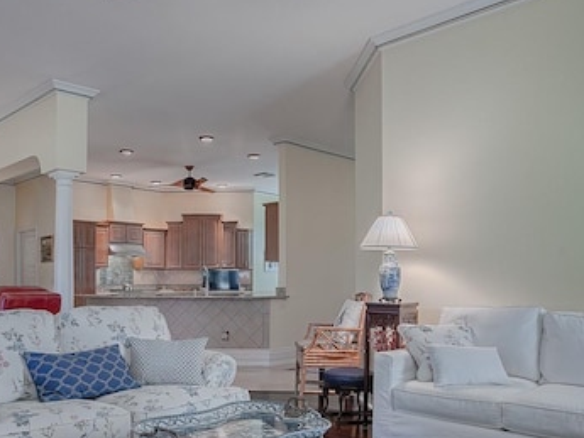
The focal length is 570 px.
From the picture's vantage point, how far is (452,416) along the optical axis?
11.2ft

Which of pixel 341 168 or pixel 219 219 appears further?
pixel 219 219

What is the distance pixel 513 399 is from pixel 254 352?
15.8ft

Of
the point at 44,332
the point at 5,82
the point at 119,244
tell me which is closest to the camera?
the point at 44,332

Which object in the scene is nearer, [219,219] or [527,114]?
[527,114]

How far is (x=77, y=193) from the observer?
959 centimetres

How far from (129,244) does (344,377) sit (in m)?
6.24

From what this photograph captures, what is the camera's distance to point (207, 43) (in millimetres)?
4828

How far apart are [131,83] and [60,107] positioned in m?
0.74

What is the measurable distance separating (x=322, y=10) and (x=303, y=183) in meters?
3.69

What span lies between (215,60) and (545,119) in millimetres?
2629

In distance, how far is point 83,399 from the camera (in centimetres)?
268

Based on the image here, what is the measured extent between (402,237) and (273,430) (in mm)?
2404

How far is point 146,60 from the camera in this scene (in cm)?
506

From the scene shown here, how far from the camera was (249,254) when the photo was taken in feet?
36.8

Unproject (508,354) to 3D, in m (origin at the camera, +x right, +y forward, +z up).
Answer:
(1.36, 3.85, -0.88)

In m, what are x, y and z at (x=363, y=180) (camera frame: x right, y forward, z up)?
(0.61, 5.40, 0.33)

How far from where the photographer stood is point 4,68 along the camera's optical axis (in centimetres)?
501

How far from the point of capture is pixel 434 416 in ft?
11.4

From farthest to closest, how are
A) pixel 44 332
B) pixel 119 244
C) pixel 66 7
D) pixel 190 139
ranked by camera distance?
1. pixel 119 244
2. pixel 190 139
3. pixel 66 7
4. pixel 44 332

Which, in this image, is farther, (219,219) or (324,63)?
(219,219)

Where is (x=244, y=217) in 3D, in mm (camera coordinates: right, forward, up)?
(-977, 11360, 18)

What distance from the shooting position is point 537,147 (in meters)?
4.31
